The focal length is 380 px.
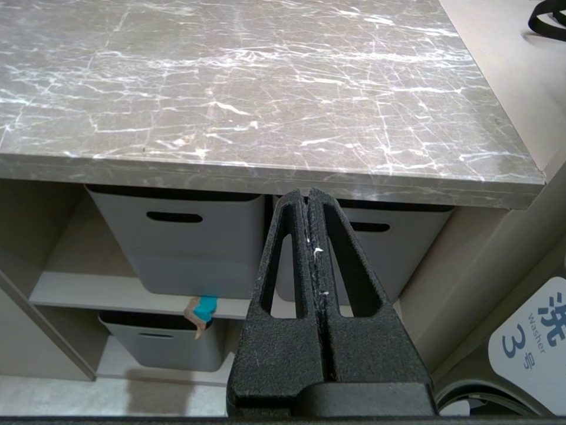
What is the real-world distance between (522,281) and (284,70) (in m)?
0.382

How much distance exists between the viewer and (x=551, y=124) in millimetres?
443

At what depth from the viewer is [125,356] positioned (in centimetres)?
106.9

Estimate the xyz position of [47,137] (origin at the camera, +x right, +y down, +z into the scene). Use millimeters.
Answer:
(-245, -78, 390)

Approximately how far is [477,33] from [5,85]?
673mm

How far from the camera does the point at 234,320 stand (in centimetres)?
114.1

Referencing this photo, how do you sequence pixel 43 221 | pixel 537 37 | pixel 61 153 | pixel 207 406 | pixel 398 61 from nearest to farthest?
pixel 61 153 < pixel 398 61 < pixel 537 37 < pixel 43 221 < pixel 207 406

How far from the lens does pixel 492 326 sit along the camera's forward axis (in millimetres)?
448

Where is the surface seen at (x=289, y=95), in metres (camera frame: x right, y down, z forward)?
(0.007, -0.140, 0.459)

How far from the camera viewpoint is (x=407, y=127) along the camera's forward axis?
42.7 centimetres

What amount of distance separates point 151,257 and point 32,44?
357 mm

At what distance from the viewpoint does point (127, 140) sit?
15.42 inches

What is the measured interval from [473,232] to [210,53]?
419mm

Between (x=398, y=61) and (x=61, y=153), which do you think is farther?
(x=398, y=61)

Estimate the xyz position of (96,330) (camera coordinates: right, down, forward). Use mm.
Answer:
(-503, 320, 1017)

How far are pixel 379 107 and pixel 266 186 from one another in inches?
6.76

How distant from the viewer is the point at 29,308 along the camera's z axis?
0.733 metres

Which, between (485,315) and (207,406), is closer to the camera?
(485,315)

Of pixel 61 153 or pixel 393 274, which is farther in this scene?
pixel 393 274

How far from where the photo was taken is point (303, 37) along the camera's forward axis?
569mm

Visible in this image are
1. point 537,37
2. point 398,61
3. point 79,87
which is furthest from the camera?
point 537,37

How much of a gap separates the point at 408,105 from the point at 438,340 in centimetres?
39.7

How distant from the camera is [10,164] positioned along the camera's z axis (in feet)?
1.262
